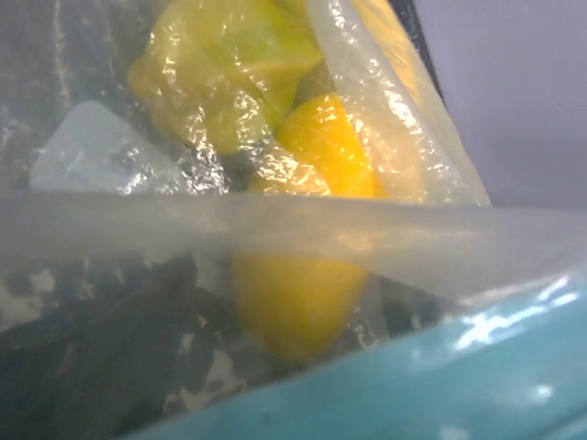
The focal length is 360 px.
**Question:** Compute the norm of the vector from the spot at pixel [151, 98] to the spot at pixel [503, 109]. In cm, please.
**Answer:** Estimated: 52.9 cm.

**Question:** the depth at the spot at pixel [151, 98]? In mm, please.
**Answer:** 153 mm or so.

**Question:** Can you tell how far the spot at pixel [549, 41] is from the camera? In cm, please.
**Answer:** I'd estimate 45.4 cm.

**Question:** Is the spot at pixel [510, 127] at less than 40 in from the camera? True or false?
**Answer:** true

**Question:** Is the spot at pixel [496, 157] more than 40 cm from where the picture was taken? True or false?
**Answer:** true

